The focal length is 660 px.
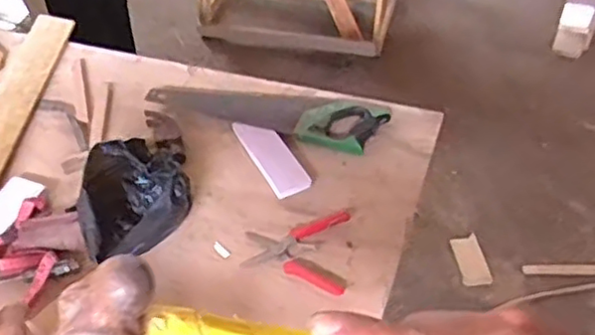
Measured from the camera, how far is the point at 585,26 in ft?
8.17

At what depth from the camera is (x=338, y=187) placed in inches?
43.91

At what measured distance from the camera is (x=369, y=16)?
2.55 m

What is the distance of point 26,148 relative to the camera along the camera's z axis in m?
1.19

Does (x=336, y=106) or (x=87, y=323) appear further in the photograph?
(x=336, y=106)

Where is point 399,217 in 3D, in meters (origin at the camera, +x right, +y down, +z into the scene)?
(0.160, 0.080, 1.060)

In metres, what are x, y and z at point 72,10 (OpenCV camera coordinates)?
(-0.742, -0.516, 2.141)

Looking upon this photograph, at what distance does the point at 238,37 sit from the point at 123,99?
159.1cm

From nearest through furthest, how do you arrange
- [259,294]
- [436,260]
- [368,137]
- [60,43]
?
1. [259,294]
2. [368,137]
3. [60,43]
4. [436,260]

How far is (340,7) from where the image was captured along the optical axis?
8.376 feet

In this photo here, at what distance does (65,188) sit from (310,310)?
0.50 meters

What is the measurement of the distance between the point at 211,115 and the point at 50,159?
0.31 metres

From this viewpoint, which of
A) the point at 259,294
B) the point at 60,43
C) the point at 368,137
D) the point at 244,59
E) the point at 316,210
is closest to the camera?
the point at 259,294

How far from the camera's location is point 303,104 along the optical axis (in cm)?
129.0

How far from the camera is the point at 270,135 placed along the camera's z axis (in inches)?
47.00

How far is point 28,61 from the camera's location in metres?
1.38

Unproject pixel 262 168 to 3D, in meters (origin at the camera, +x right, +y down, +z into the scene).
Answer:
(-0.062, 0.002, 1.149)

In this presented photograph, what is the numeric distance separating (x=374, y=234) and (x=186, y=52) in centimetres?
191.8

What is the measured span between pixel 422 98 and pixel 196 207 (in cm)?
191.4

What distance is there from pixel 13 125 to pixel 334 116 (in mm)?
615

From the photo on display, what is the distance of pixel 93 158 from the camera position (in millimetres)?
1033

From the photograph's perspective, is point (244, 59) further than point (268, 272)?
Yes

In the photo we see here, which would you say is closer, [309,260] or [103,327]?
[103,327]
